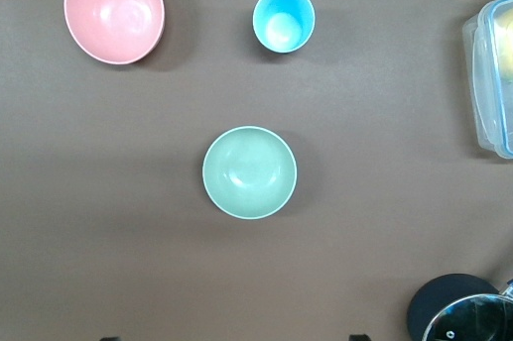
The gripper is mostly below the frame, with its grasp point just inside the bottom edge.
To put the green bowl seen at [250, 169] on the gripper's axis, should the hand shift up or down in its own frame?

Up.

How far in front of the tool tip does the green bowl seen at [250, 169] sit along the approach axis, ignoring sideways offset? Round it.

About 44 centimetres.

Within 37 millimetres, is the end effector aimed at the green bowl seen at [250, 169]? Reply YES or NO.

NO

